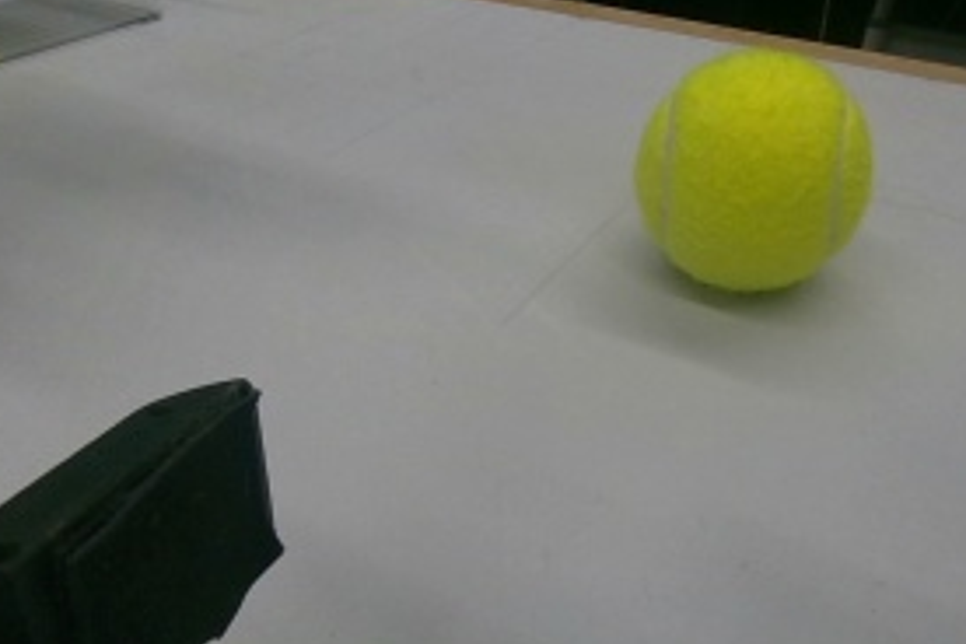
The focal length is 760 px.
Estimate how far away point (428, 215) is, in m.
0.26
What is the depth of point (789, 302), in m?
0.23
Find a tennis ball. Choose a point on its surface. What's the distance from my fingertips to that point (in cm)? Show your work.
Where the fingertips would meet: at (635, 443), depth ≈ 11.2 cm
Tennis ball: at (754, 148), depth ≈ 18.6 cm
Ahead = object depth − fingertip depth = 18.6 − 11.2 = 7.4 cm
Right of the fingertips ≈ 3.5 cm
Down from the fingertips ≈ -6.7 cm
Straight-line distance = √(ahead² + right² + down²) = √(7.4² + 3.5² + (-6.7)²) = 10.6 cm
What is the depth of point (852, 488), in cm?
17.3
